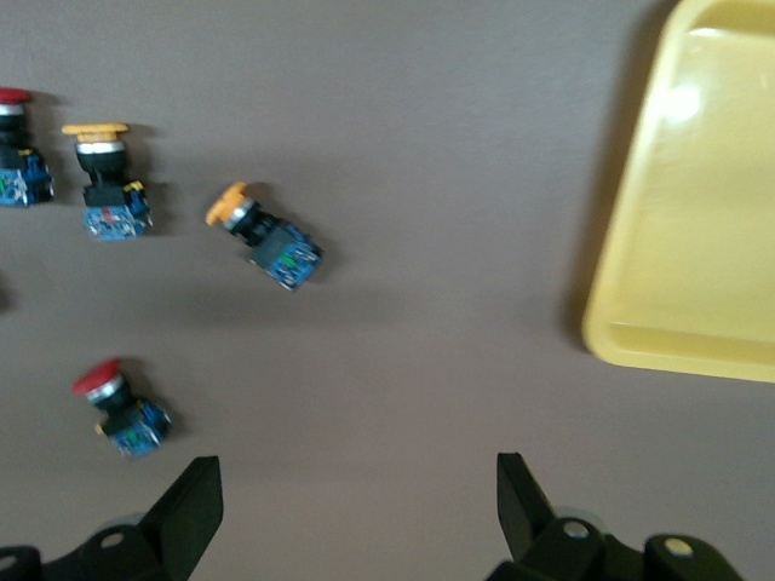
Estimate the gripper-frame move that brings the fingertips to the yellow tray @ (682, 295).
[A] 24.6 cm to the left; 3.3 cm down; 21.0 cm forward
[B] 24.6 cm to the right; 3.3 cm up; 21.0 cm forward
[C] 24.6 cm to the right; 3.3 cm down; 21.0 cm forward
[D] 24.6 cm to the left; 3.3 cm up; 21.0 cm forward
B
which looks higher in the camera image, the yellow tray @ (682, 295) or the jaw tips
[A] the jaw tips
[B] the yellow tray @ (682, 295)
B
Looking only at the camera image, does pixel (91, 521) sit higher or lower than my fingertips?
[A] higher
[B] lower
B
